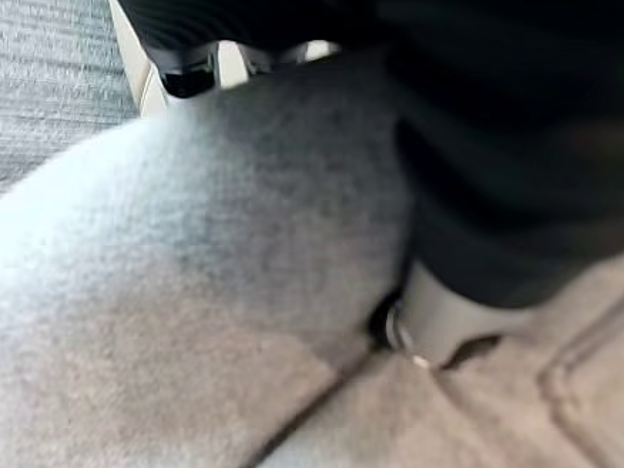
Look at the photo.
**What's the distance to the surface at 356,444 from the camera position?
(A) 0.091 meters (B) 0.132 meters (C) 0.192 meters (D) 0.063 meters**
A

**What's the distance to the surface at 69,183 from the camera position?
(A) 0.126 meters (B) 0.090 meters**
B

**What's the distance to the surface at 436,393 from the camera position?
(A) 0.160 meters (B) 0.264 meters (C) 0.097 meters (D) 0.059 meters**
C

